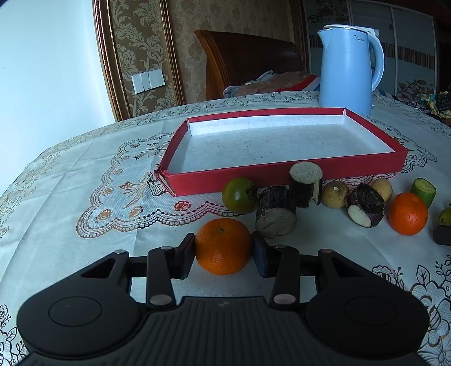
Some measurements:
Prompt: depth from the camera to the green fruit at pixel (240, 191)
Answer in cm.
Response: 18.7 cm

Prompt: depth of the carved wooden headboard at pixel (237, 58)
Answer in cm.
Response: 125.3 cm

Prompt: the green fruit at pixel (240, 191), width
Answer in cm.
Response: 3.2 cm

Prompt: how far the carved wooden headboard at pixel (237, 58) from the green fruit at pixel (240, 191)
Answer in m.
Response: 1.387 m

